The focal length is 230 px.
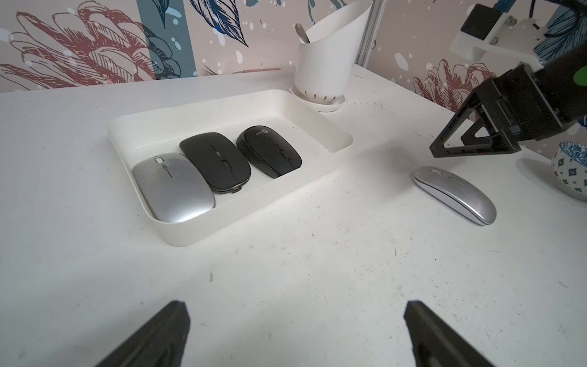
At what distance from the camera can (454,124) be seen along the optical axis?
0.841ft

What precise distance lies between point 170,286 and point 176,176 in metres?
0.103

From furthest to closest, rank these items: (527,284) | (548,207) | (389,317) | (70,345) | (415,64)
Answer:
(415,64)
(548,207)
(527,284)
(389,317)
(70,345)

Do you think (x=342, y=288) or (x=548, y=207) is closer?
(x=342, y=288)

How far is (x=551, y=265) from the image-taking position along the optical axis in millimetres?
270

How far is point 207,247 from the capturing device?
222mm

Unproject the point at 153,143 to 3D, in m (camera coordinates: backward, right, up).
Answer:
(-0.320, -0.193, 0.051)

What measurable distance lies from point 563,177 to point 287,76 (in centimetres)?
57.4

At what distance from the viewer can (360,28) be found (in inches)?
15.21

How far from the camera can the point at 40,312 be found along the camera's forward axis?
0.553ft

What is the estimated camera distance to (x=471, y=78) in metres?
0.602

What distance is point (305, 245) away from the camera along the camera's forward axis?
0.785ft

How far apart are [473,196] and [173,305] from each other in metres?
0.366

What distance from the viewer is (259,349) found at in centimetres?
17.0

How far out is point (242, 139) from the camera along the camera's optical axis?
12.44 inches

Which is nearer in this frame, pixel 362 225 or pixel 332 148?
pixel 362 225

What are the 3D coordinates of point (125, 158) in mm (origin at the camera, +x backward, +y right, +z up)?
(-278, -200, 28)

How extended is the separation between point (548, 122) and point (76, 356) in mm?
392

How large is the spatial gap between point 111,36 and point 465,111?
0.585 metres

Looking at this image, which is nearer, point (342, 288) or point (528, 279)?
point (342, 288)

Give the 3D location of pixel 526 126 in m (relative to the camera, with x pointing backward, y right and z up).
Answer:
(-0.198, 0.207, 0.048)

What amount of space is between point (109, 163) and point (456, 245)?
0.429 meters

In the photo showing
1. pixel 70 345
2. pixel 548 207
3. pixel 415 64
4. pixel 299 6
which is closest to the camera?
pixel 70 345
